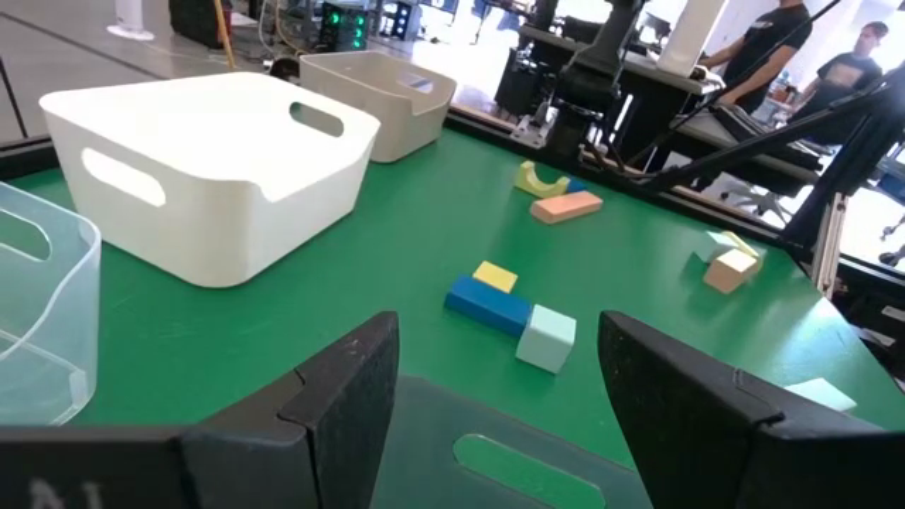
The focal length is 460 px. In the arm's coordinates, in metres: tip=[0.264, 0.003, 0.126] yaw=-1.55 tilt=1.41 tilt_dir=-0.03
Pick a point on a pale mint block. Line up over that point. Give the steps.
Pale mint block: at (547, 337)
Going straight down, the gripper lands: below the picture
Gap right in the picture: about 0.080 m
Gap up in the picture: about 0.148 m
Picture right, in the arm's axes = (cos(yaw), sin(yaw)) = (cos(-1.55), sin(-1.55)) = (0.021, -1.000)
Picture up, in the arm's axes = (-sin(yaw), cos(yaw)) = (1.000, 0.021)
Move = gap right * picture right + gap up * picture up = 0.080 * (0.021, -1.000) + 0.148 * (1.000, 0.021) = (0.150, -0.077) m
Goal = tip + move = (0.264, 0.003) + (0.150, -0.077) = (0.414, -0.074) m
Length of the move = sqrt(0.150^2 + (-0.077)^2) = 0.169 m
Lined up before the move (within 0.02 m)? 0.169 >= 0.02, so no
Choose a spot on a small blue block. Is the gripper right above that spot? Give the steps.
Small blue block: at (475, 299)
Going straight down, the gripper lands: below the picture
Gap right in the picture: about 0.036 m
Gap up in the picture: about 0.188 m
Picture right, in the arm's axes = (cos(yaw), sin(yaw)) = (cos(-1.55), sin(-1.55)) = (0.021, -1.000)
Picture up, in the arm's axes = (-sin(yaw), cos(yaw)) = (1.000, 0.021)
Move = gap right * picture right + gap up * picture up = 0.036 * (0.021, -1.000) + 0.188 * (1.000, 0.021) = (0.189, -0.032) m
Goal = tip + move = (0.264, 0.003) + (0.189, -0.032) = (0.453, -0.029) m
Length of the move = sqrt(0.189^2 + (-0.032)^2) = 0.192 m
Lined up (within 0.02 m)? 0.192 >= 0.02, so no
